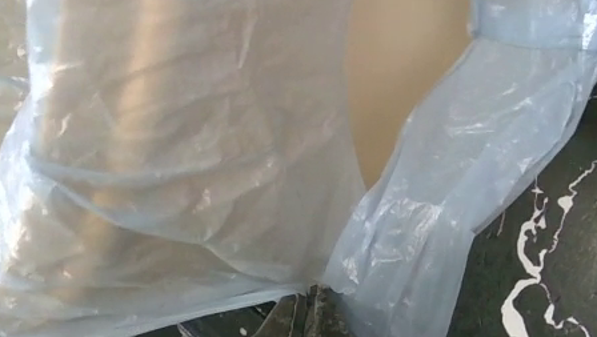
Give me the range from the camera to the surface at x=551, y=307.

Approx. 27.9 centimetres

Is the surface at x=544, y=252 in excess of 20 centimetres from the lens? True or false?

True

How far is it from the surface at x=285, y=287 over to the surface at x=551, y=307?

Approx. 19.8 centimetres

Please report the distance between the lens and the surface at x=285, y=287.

Approx. 13.6 centimetres

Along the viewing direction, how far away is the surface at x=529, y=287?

Approx. 28.6 centimetres

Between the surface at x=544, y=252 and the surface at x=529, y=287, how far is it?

Approx. 2.0 centimetres

